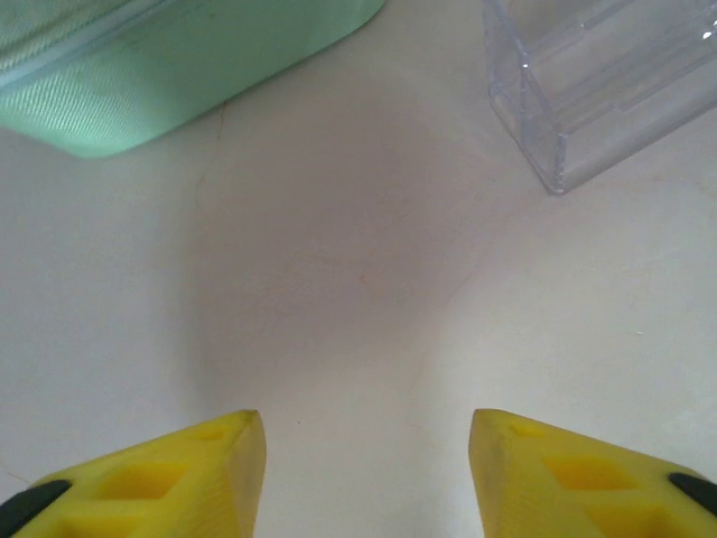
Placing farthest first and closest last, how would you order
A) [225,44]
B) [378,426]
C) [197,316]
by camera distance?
[197,316], [378,426], [225,44]

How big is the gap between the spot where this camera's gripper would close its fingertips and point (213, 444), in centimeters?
3.2

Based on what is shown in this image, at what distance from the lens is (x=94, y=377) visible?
25.5 centimetres

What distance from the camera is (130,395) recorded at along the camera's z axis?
0.25 metres

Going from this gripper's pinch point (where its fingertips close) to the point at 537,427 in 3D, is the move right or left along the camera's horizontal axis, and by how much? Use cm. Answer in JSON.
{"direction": "right", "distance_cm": 3.1}

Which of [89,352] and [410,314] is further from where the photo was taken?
[89,352]

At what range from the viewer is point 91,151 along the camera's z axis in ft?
0.82

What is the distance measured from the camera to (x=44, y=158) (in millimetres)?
267

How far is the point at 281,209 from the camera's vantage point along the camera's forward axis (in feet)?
0.79

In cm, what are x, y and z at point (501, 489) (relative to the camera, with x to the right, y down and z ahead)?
(2.4, 3.8, 7.5)

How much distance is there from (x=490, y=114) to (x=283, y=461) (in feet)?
0.69

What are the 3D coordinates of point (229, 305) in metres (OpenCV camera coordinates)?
(-0.071, 0.020, 0.242)

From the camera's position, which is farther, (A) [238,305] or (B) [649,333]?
(A) [238,305]

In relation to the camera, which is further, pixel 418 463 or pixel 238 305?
pixel 238 305

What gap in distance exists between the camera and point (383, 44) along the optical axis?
23.5cm

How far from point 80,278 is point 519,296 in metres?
0.25

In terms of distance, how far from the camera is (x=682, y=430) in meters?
0.20

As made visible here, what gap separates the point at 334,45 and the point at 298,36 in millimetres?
29

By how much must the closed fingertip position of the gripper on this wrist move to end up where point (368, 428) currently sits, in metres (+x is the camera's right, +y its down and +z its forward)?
(0.003, 0.047, 0.132)

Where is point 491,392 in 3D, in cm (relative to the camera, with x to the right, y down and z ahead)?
(6.5, 6.1, 21.6)

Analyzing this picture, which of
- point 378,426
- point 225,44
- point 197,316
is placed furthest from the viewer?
point 197,316

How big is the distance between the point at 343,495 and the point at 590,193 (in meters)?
0.20

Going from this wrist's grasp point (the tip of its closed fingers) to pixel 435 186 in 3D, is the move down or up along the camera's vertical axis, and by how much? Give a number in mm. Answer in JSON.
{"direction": "up", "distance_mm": 77}

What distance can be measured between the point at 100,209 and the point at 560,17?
27.4 cm

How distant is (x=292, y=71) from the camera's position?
9.54 inches

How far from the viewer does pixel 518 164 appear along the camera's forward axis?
220 mm
